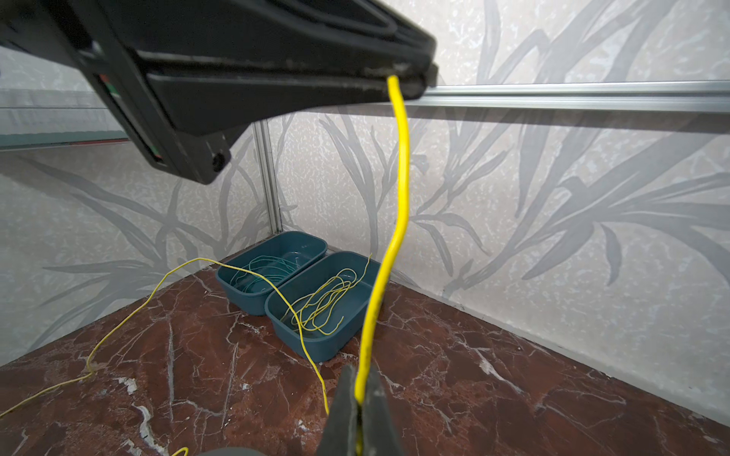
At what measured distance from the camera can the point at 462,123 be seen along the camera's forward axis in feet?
1.517

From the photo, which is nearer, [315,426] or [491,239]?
[315,426]

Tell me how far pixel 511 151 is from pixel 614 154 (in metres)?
0.126

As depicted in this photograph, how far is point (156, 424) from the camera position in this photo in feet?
1.185

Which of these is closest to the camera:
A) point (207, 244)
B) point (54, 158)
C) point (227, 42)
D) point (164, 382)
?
point (227, 42)

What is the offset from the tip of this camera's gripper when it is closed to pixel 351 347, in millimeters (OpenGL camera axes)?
(-7, -149, -370)

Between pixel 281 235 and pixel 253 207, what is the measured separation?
0.203m

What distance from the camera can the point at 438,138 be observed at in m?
0.495

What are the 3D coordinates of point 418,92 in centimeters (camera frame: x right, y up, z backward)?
(1.9, 3.8, -7.7)

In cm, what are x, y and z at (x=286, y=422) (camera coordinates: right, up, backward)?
(-9.7, -25.4, -36.2)

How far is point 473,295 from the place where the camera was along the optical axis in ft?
1.829

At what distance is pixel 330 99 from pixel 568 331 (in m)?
0.597

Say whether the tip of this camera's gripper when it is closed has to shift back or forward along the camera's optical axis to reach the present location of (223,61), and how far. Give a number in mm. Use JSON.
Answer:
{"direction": "back", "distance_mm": 27}

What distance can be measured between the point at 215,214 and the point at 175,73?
0.758 metres

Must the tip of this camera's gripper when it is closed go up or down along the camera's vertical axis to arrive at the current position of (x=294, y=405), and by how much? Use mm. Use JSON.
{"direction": "down", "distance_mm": 193}

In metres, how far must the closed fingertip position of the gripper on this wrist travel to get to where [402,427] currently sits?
0.336

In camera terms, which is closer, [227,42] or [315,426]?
[227,42]

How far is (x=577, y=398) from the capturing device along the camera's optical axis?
383 millimetres

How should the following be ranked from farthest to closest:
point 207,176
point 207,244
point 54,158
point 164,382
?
point 207,244, point 54,158, point 164,382, point 207,176

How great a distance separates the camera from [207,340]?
19.08 inches

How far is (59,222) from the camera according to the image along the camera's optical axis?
504 millimetres

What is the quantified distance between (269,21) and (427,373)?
0.470 m

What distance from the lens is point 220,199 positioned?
74.4cm

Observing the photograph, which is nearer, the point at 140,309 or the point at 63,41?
the point at 63,41

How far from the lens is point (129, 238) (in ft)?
1.958

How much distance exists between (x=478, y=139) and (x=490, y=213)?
13.0 cm

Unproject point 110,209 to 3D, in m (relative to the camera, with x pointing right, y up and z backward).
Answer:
(-0.533, 0.042, -0.560)
